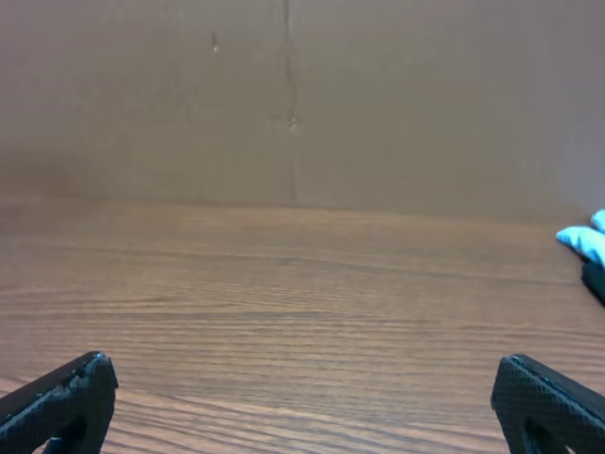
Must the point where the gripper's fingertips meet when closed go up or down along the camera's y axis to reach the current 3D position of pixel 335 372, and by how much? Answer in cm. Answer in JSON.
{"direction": "down", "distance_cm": 8.7}

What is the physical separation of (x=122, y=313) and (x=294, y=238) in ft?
0.760

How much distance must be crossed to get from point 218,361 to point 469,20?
0.480 metres

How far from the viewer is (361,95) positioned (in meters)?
0.551

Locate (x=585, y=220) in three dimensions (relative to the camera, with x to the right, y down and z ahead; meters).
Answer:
(0.412, -0.010, 0.588)

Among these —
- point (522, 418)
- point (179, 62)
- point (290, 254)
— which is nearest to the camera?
point (522, 418)

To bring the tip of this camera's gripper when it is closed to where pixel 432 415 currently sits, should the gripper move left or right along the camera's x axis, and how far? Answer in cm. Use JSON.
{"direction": "right", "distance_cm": 9.6}

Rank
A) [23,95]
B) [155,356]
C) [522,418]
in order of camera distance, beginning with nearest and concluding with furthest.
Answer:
[522,418] < [155,356] < [23,95]

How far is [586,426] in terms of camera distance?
66mm

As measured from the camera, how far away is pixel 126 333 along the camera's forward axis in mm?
385

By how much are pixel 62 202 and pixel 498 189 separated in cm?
69.0

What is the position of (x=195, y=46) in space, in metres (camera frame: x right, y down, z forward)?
(-0.144, -0.245, 0.551)

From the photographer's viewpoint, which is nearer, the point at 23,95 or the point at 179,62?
the point at 179,62

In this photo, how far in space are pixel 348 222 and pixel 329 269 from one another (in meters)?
0.129

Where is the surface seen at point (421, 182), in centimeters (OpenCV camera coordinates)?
(17.4, -6.5, 59.6)

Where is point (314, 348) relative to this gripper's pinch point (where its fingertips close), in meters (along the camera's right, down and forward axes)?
(0.011, 0.074, 0.270)

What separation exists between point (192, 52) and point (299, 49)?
14.8cm

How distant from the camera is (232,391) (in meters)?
0.324

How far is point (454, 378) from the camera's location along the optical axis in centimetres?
33.1

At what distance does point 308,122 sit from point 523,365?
52.7cm

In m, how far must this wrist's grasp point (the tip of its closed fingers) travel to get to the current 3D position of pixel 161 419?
0.254

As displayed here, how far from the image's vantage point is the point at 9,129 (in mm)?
650

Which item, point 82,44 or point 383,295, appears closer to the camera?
point 383,295

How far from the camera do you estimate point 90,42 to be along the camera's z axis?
56.7 cm

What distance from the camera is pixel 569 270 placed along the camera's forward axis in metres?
0.472

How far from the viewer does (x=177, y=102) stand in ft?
1.943

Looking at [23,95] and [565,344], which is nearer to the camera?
[565,344]
